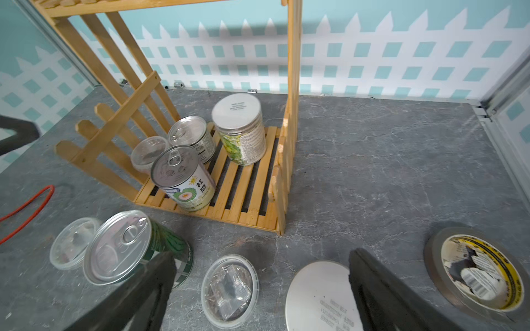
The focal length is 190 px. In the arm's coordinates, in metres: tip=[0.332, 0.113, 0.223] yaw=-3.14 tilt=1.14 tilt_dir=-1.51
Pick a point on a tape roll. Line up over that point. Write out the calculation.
Tape roll: at (477, 275)
Spot straight below the gripper: (280, 300)
Offset right in the image ≈ 0.254 m
Offset up in the image ≈ 0.025 m
Image right, in the arm's axes = (cos(yaw), sin(yaw)) = (cos(-3.14), sin(-3.14)) = (-1.000, -0.002)
Image up, in the arm's axes = (-sin(yaw), cos(yaw)) = (0.002, -1.000)
Move = offset right × image right + offset up × image up = 0.254 × (-1.000, -0.002) + 0.025 × (0.002, -1.000) = (-0.254, -0.026) m
New position = tip + move = (0.332, 0.113) + (-0.254, -0.026) = (0.078, 0.087) m
Length of the move = √((-0.254)² + (-0.026)²) = 0.255 m
Already lined up (within 0.02 m)? 0.255 ≥ 0.02, so no
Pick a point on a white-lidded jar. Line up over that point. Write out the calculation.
White-lidded jar: at (236, 113)
Spot straight below the gripper: (280, 300)
Offset right in the image ≈ -0.057 m
Offset up in the image ≈ 0.232 m
Image right, in the arm's axes = (cos(yaw), sin(yaw)) = (cos(-3.14), sin(-3.14)) = (-1.000, -0.002)
Image up, in the arm's axes = (-sin(yaw), cos(yaw)) = (0.002, -1.000)
Move = offset right × image right + offset up × image up = -0.057 × (-1.000, -0.002) + 0.232 × (0.002, -1.000) = (0.057, -0.232) m
New position = tip + move = (0.332, 0.113) + (0.057, -0.232) = (0.389, -0.119) m
Length of the move = √(0.057² + (-0.232)²) = 0.239 m
Already lined up (within 0.02 m)? 0.239 ≥ 0.02, so no
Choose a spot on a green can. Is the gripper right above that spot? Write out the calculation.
Green can: at (131, 238)
Spot straight below the gripper: (280, 300)
Offset right in the image ≈ -0.165 m
Offset up in the image ≈ 0.046 m
Image right, in the arm's axes = (cos(yaw), sin(yaw)) = (cos(-3.14), sin(-3.14)) = (-1.000, -0.002)
Image up, in the arm's axes = (-sin(yaw), cos(yaw)) = (0.002, -1.000)
Move = offset right × image right + offset up × image up = -0.165 × (-1.000, -0.002) + 0.046 × (0.002, -1.000) = (0.165, -0.046) m
New position = tip + move = (0.332, 0.113) + (0.165, -0.046) = (0.497, 0.067) m
Length of the move = √(0.165² + (-0.046)²) = 0.171 m
Lined up (within 0.02 m)? 0.171 ≥ 0.02, so no
